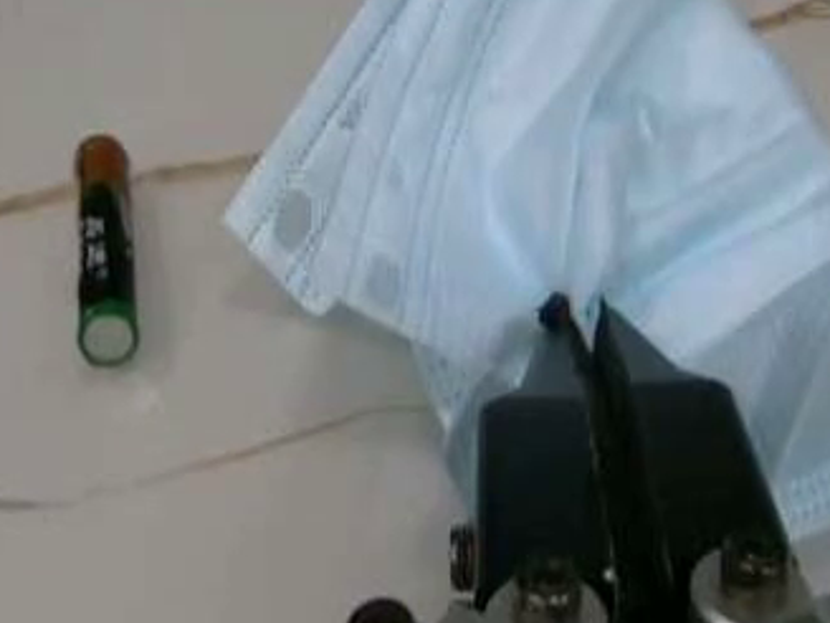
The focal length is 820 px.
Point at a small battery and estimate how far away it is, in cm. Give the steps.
Pixel: (105, 249)
Opposite edges: (104, 135), (108, 365)
Apparent size = √((108 − 104)² + (365 − 135)²) = 230 px
Physical size ≈ 4.2 cm
Distance = focal length × physical size / apparent size = 820 × 4.2 / 230 = 15.0 cm
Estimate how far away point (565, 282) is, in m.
0.134
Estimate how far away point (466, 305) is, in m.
0.135
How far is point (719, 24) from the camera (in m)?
0.144
